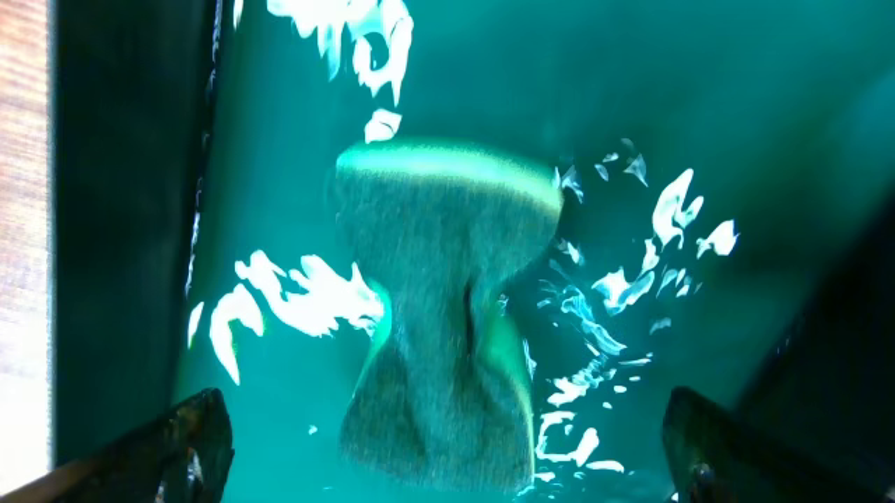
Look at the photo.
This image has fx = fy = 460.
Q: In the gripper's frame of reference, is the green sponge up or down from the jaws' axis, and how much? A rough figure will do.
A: Shift 4cm up to line up.
